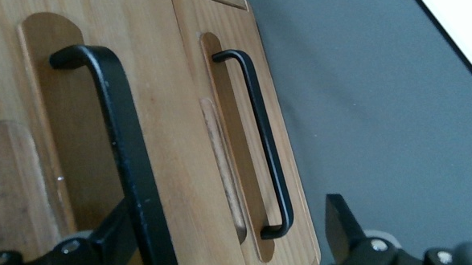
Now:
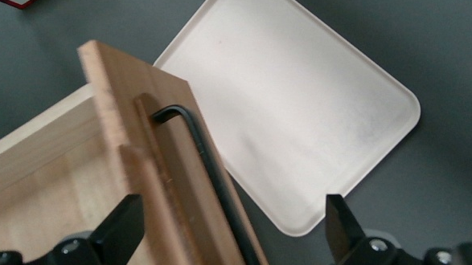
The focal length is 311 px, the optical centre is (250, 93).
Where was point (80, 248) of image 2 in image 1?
on the gripper
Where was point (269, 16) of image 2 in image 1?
out of view
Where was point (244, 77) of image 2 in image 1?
out of view
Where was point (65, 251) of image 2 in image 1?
on the gripper
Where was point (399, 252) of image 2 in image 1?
on the gripper
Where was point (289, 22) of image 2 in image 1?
out of view
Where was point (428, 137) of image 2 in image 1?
out of view
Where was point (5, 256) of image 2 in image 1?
on the gripper
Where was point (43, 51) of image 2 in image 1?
out of view
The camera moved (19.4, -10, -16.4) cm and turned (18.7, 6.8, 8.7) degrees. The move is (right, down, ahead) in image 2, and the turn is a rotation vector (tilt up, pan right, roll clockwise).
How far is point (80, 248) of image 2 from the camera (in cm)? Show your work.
In image 1: it moves with the camera, so can't triangulate
Depth by eye ~ 9.6 cm
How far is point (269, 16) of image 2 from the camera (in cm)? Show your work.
In image 1: out of view, so can't triangulate
Depth by eye ~ 51.2 cm
